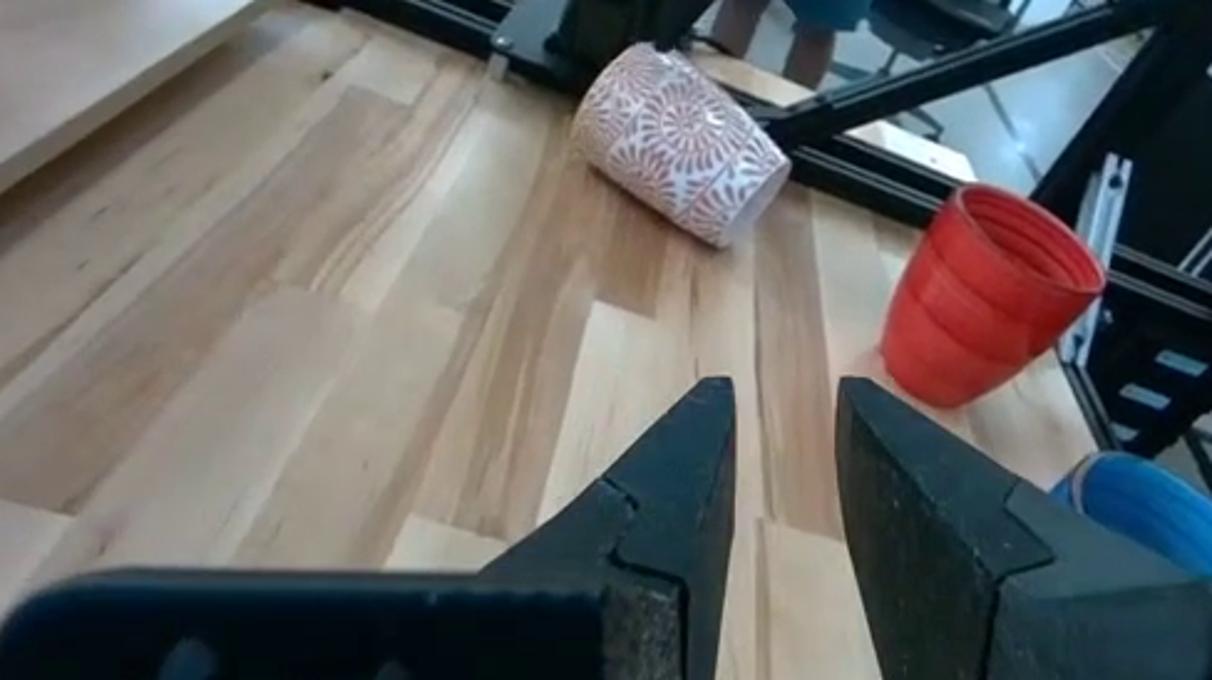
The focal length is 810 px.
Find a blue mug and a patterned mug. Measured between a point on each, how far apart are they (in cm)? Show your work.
Blue mug: at (1121, 490), depth ≈ 29.5 cm
Patterned mug: at (669, 135), depth ≈ 44.7 cm
Offset in the image plane ≈ 23.6 cm
Depth offset = 44.7 - 29.5 = 15.2 cm
Straight-line distance = √(offset in the image plane² + depth offset²) = √(23.6² + 15.2²) = 28.1 cm
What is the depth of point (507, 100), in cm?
51.8
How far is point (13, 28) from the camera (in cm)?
31.5
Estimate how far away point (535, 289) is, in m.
0.391
